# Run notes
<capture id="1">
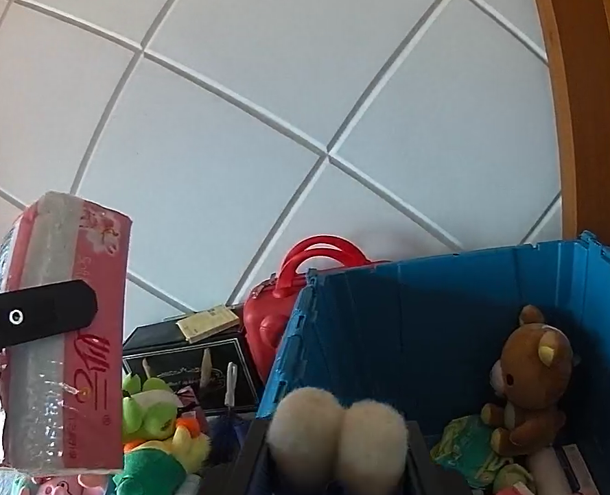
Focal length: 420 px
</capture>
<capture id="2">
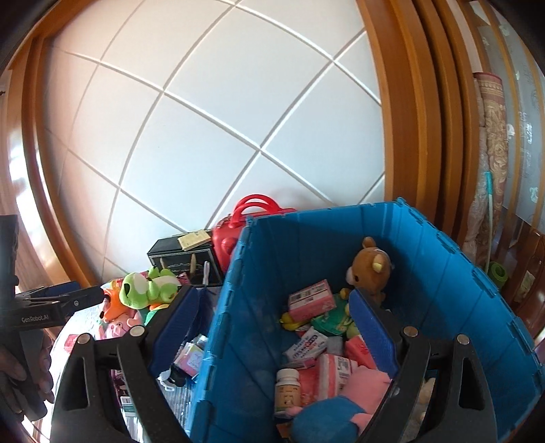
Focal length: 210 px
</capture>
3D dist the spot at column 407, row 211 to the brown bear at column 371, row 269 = 0.167 m.
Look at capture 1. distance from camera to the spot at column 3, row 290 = 0.143 m.
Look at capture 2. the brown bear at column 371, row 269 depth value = 0.424 m.
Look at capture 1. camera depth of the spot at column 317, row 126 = 0.759 m.
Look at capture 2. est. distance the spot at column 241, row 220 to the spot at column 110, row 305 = 0.532 m.
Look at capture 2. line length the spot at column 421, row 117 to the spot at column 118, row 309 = 1.202 m.
